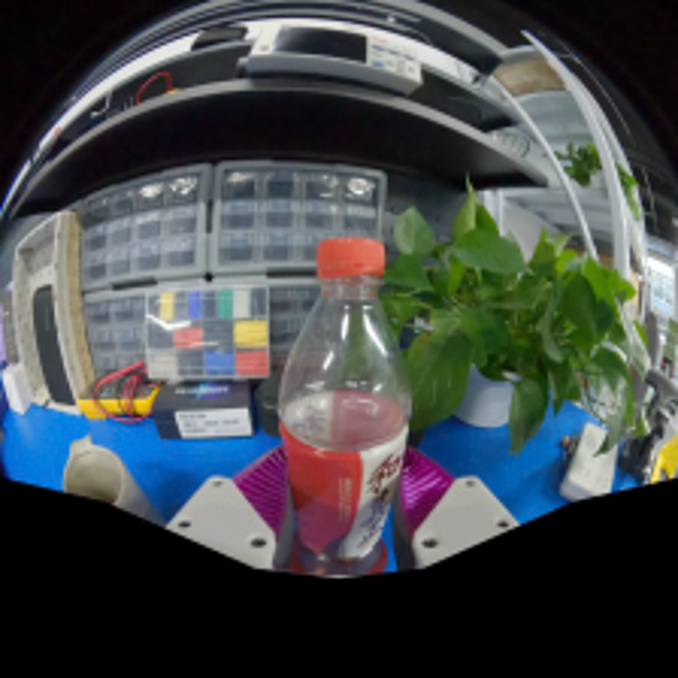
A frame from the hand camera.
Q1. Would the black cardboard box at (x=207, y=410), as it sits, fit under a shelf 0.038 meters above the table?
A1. No

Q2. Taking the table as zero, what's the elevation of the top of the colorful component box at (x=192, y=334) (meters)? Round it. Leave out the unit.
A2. 0.18

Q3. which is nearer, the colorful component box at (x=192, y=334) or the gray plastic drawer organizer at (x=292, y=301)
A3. colorful component box

